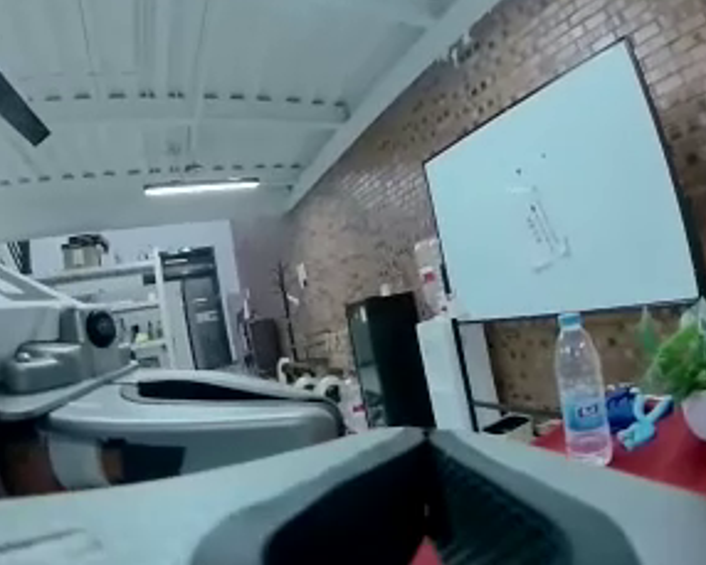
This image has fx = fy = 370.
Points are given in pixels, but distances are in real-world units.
The distance of the spot at pixel x=233, y=277 from the spot at pixel x=82, y=228 is about 237 cm.
Of the spot at pixel x=598, y=13 and the spot at pixel x=233, y=277, the one nearer the lens is the spot at pixel x=598, y=13.
In this image, the depth of the spot at pixel x=156, y=198 is roughly 441 cm.
The distance separating the spot at pixel x=598, y=13 and the spot at pixel x=156, y=198 is roughly 476 cm.
Looking at the spot at pixel x=581, y=395 and the spot at pixel x=549, y=297, what sits nearer the lens is the spot at pixel x=581, y=395.
